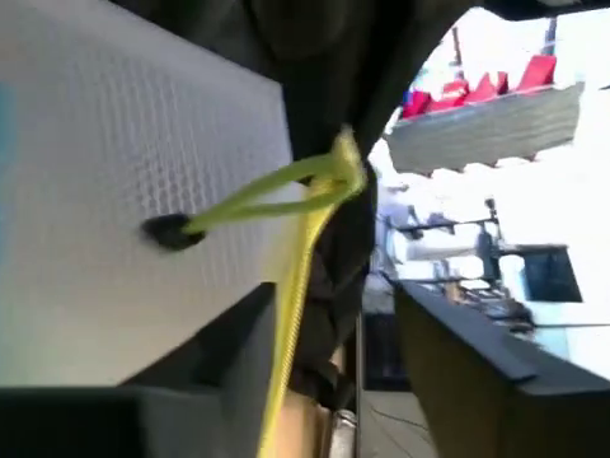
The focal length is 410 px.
camera range to the spot at x=465, y=129 ... 3.50 meters
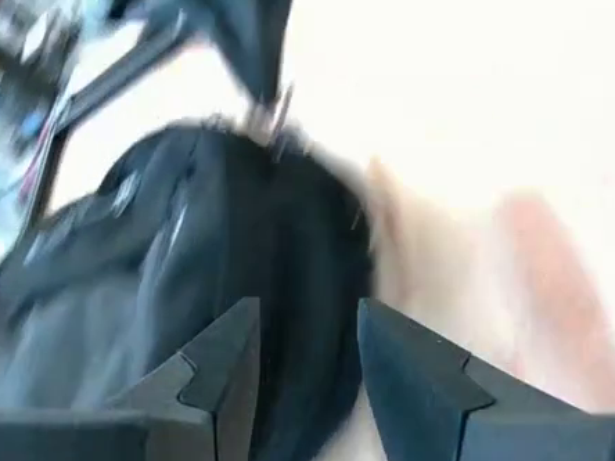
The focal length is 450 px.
camera range to the spot at x=464, y=125 ... 0.31 meters
